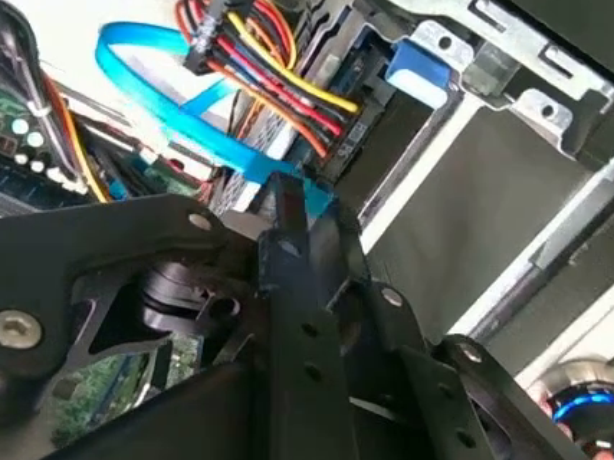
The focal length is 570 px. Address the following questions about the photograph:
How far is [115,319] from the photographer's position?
10.0cm

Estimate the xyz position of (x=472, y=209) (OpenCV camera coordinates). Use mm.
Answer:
(71, -9, 252)

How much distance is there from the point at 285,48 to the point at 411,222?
0.421ft

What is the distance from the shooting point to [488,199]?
0.243m

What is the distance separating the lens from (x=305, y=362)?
83mm

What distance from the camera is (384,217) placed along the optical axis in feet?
0.590

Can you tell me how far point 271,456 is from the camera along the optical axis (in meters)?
0.064

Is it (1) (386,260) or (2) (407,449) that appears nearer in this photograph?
(2) (407,449)

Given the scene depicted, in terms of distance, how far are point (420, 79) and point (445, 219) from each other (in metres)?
0.128

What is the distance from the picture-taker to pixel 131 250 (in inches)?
3.61

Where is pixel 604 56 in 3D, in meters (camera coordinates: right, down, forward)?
(0.070, -0.041, 0.141)

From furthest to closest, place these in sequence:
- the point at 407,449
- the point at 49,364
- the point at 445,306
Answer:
the point at 445,306 → the point at 407,449 → the point at 49,364

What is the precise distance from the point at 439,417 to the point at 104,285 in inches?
2.20

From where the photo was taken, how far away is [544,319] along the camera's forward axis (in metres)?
0.178

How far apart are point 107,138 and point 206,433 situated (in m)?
0.217

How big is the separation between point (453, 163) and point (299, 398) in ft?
0.756

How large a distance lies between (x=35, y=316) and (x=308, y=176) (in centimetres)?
11.4

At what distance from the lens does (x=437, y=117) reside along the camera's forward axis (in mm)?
168

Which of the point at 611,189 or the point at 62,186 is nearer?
the point at 611,189

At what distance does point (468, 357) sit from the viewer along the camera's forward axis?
0.118 metres

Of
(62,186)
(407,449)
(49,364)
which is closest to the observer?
(49,364)

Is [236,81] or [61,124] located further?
[61,124]

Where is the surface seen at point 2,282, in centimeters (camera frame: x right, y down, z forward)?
(-4.0, 0.7, 7.1)
